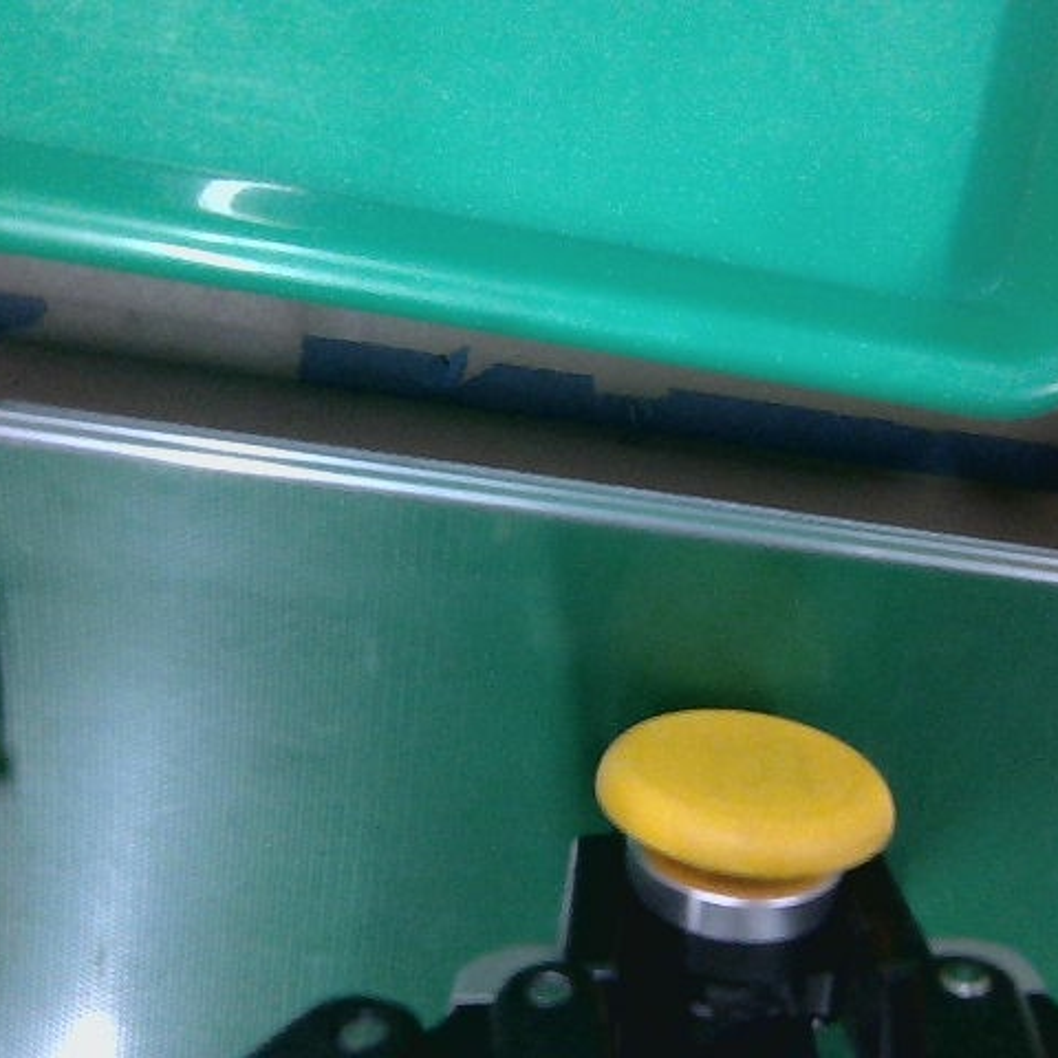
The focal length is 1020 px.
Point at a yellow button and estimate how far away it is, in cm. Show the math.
Pixel: (735, 794)
Opposite edges: (601, 767), (893, 825)
Size in the image = sqrt((893 - 601)^2 + (825 - 767)^2) = 298 px
Physical size: about 4.0 cm
Distance = focal length * physical size / size in the image = 1020 * 4.0 / 298 = 13.7 cm
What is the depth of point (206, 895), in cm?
16.0
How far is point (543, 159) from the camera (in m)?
0.199
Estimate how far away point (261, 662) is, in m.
0.152
